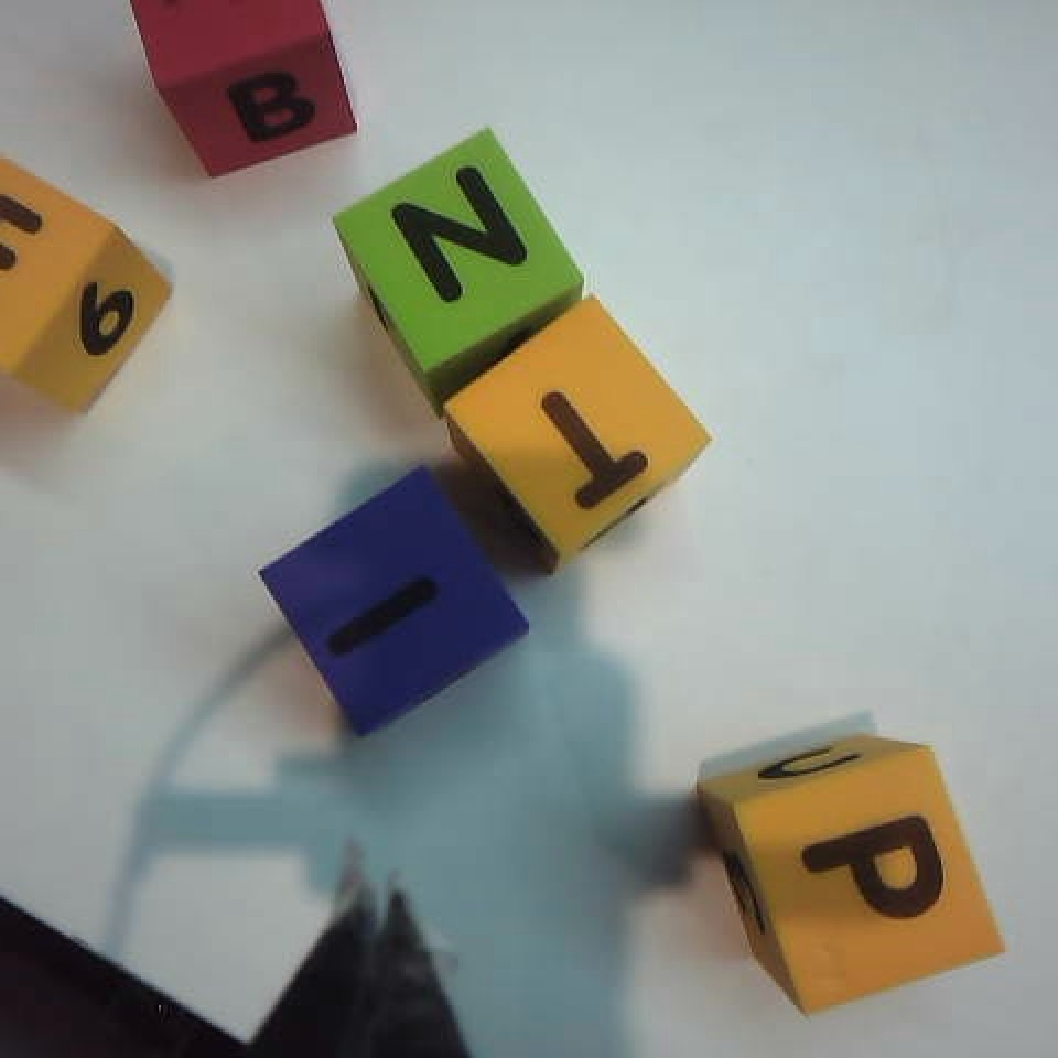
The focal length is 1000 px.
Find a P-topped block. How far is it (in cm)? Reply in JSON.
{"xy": [849, 876], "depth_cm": 24.0}
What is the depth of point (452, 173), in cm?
27.0
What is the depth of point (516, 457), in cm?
25.8
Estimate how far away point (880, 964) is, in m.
0.237
